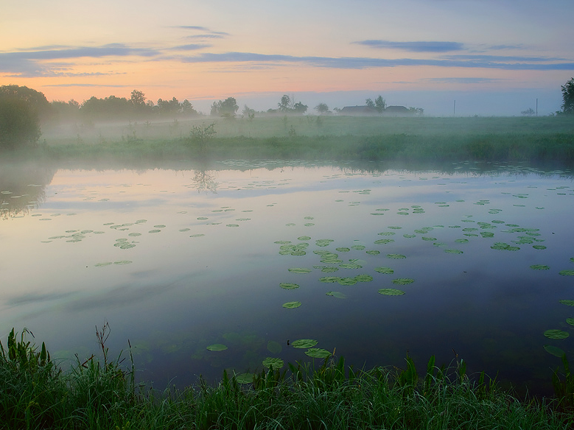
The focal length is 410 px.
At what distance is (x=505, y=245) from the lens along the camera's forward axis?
634cm

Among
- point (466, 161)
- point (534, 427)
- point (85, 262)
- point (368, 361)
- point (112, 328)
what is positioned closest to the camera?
point (534, 427)

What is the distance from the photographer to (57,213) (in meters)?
9.82

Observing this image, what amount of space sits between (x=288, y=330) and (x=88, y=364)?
1.74 meters

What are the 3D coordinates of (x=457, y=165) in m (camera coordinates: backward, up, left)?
(-18.48, 2.24, -7.66)

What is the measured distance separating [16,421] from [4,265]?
177 inches

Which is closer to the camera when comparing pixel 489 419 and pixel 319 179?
pixel 489 419

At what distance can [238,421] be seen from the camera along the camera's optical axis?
7.95ft

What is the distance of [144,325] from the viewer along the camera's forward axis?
13.8 feet

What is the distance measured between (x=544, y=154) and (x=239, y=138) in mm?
18615

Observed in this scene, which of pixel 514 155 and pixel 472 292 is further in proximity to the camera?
pixel 514 155

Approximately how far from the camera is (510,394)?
9.91 feet

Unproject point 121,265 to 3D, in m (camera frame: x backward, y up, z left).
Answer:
(-6.03, -0.73, 2.40)

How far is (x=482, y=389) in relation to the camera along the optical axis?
270 cm

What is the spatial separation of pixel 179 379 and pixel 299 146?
940 inches

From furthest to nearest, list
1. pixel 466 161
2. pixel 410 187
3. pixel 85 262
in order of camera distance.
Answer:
pixel 466 161
pixel 410 187
pixel 85 262

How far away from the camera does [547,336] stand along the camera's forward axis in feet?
12.2

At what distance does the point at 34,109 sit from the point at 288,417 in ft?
107

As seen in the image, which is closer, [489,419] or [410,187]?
[489,419]

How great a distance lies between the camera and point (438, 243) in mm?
6636

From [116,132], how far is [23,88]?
10.1 metres

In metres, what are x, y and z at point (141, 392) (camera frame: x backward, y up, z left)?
(-2.95, -1.26, 1.04)

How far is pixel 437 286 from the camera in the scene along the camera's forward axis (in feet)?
16.2
